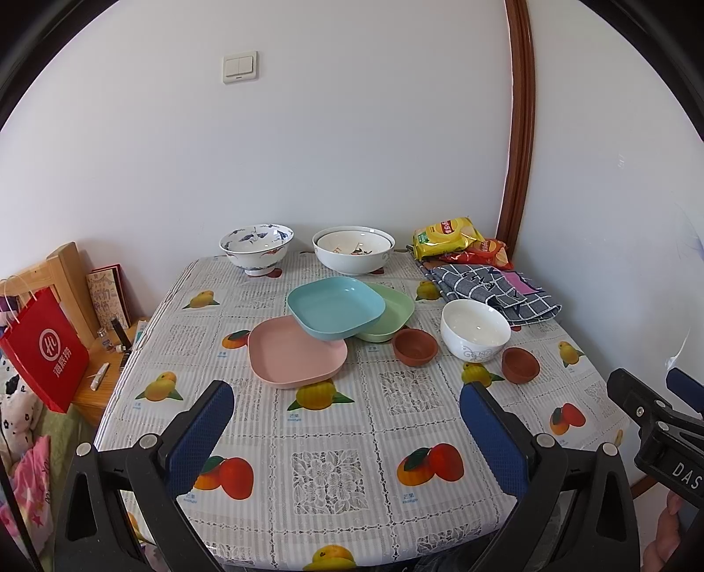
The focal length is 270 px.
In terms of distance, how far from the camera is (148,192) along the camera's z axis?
1.863 feet

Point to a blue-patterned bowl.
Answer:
(256, 249)

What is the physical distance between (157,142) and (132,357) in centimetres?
56.7

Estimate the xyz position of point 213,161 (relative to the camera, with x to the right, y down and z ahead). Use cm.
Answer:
(-34.9, -37.7, 57.2)

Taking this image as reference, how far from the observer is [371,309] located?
43.5 cm

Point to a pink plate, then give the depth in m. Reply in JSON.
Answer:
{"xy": [295, 359], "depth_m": 0.401}

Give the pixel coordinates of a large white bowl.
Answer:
[353, 255]

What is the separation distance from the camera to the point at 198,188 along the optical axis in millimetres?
601

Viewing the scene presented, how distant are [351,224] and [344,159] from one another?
184 millimetres

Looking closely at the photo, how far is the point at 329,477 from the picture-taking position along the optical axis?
0.256m

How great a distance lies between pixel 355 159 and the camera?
2.079 feet

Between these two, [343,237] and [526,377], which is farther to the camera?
[343,237]

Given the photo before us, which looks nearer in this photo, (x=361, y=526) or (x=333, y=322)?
(x=361, y=526)

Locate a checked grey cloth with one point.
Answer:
(489, 286)

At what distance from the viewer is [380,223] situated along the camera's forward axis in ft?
2.427

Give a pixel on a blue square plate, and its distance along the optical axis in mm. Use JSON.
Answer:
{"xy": [335, 313], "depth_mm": 445}

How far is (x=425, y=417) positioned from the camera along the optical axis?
32.2 centimetres

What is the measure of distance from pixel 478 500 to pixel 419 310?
36.3cm

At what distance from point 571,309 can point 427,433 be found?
0.586m

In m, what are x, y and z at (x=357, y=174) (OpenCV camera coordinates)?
(0.025, -0.347, 0.657)

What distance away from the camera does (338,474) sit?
0.260 metres

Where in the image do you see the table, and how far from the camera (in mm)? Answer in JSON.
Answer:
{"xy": [335, 440], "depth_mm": 297}

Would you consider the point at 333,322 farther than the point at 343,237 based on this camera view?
No
